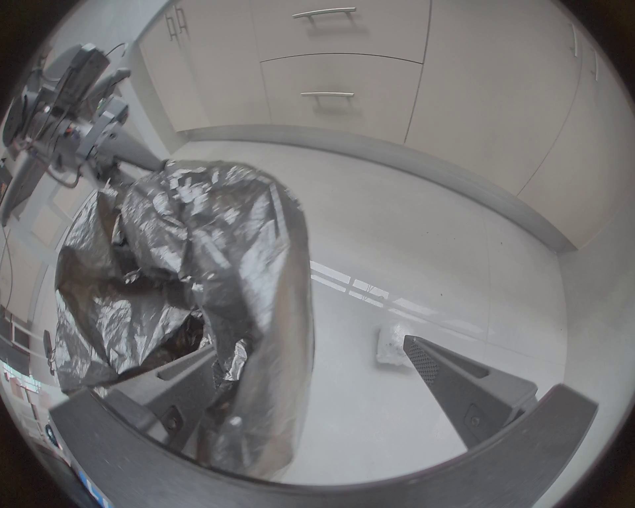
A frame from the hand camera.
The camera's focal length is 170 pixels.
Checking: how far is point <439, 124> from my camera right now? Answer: 301mm
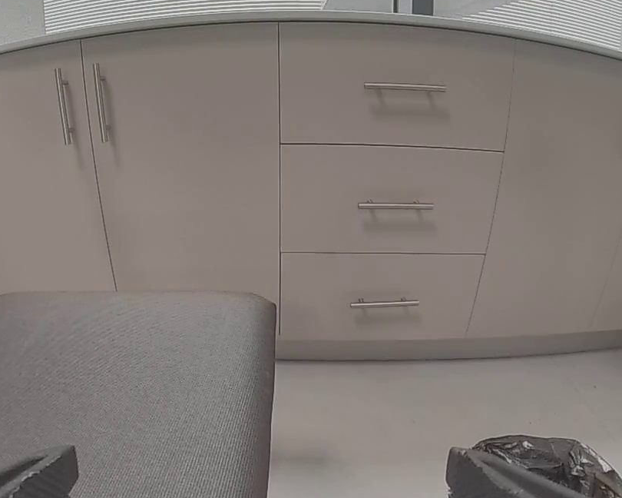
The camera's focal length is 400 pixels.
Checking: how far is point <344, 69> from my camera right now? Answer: 675mm
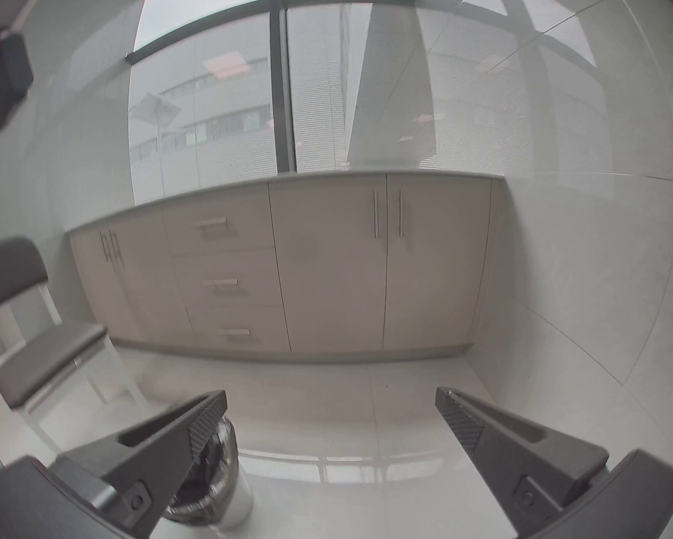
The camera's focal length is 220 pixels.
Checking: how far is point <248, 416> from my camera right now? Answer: 662mm
